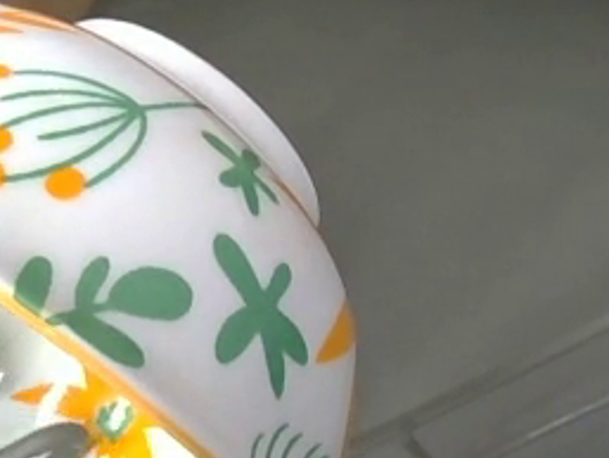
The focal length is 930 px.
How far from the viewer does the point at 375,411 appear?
413mm

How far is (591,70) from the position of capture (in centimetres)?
45.8

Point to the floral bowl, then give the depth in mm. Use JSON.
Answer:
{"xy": [39, 236], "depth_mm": 92}

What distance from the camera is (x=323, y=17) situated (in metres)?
0.53

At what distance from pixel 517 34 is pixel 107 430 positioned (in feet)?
1.18

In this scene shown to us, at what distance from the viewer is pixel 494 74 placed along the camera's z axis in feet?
1.56

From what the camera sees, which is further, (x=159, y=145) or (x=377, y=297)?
(x=377, y=297)

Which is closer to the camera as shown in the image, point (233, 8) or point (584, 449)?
point (584, 449)

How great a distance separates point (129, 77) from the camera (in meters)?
0.12

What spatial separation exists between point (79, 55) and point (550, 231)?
341 millimetres

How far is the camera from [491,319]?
0.42 m

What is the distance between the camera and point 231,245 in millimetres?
109

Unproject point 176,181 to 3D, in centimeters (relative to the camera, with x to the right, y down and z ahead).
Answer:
(-1.4, -0.5, 10.8)

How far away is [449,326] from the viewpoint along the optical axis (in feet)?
1.38

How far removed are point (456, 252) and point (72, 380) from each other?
0.909 feet

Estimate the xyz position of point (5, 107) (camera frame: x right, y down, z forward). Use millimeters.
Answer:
(-32, -13, 103)

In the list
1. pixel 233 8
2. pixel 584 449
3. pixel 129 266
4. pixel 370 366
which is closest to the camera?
pixel 129 266

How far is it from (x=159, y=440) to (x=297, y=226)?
0.245 feet
